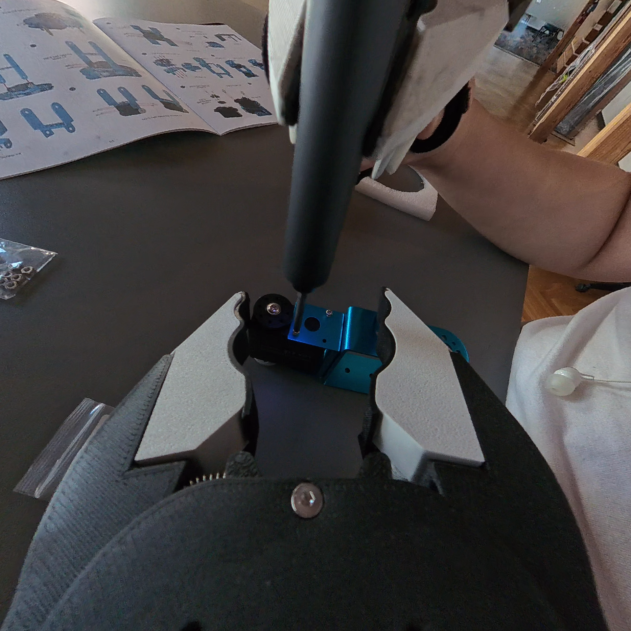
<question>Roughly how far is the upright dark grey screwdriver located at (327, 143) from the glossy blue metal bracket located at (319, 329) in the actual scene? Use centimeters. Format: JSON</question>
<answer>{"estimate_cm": 8.9}</answer>
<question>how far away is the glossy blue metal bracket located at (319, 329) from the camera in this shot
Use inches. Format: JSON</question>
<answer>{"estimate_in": 5.3}</answer>
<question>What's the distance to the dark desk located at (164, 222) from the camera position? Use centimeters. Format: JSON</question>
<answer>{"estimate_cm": 20.8}</answer>
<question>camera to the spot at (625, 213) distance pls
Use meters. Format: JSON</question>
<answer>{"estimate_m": 0.236}</answer>
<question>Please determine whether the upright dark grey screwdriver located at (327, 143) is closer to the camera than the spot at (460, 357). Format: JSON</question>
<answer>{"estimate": true}</answer>
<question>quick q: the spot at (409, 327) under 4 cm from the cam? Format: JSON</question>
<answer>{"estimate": false}</answer>
